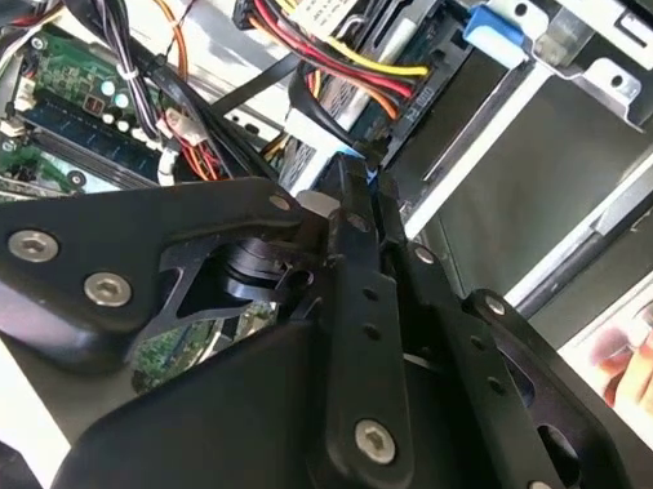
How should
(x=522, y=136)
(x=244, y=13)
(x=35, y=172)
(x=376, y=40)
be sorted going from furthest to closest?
(x=35, y=172) > (x=522, y=136) > (x=376, y=40) > (x=244, y=13)

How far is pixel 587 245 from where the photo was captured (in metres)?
0.160

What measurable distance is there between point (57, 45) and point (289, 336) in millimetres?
269

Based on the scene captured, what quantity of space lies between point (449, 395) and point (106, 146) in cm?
25.9

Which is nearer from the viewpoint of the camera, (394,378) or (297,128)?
(394,378)

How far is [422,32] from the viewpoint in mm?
148

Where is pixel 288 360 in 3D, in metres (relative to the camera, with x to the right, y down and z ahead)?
(-0.006, 0.018, 0.079)

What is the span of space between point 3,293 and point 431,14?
0.131 m

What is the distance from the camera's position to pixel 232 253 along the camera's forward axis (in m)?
0.106

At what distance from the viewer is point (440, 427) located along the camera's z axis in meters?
0.080

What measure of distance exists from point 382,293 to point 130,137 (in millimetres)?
245

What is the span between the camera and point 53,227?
75 millimetres

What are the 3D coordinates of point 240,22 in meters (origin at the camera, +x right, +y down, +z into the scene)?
(-0.027, -0.071, 0.160)

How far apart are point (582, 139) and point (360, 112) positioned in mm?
101

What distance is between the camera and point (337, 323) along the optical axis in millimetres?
80

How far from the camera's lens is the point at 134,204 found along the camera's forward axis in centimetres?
8.8

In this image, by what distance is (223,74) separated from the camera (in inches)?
11.75

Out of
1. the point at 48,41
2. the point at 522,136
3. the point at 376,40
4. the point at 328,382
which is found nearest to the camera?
the point at 328,382

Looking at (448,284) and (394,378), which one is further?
(448,284)

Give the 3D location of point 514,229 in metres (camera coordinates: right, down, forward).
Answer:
(0.083, -0.007, 0.226)

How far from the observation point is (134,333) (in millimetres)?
69

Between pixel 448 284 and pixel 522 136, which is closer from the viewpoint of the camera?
pixel 448 284

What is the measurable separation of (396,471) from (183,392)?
2.8 cm
